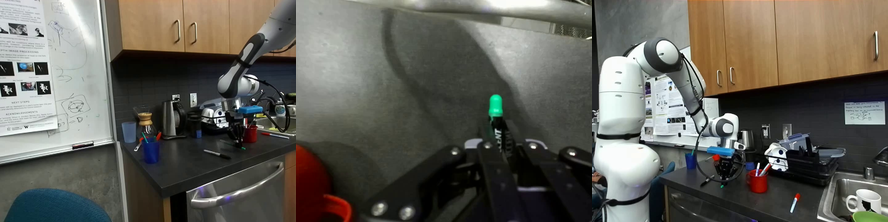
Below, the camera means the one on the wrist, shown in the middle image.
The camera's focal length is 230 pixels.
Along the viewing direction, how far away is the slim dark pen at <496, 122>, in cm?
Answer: around 16.3 cm
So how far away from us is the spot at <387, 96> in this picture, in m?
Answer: around 0.177 m
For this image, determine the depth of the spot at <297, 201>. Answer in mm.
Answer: around 145 mm
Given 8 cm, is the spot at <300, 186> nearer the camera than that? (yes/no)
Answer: no
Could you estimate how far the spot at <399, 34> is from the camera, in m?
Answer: around 0.172 m
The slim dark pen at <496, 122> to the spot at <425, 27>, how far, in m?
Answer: around 0.088 m
